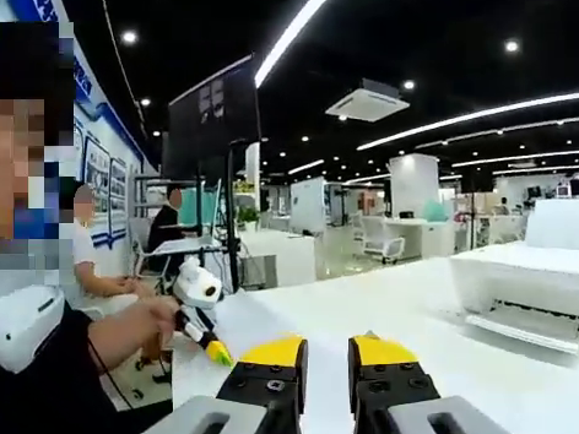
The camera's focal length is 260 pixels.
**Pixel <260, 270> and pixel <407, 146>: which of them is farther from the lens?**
pixel <407, 146>

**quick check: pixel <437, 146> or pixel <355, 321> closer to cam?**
pixel <355, 321>

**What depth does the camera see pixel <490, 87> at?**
260 centimeters

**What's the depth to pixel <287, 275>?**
232 centimeters

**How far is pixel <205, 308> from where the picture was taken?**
45 centimeters

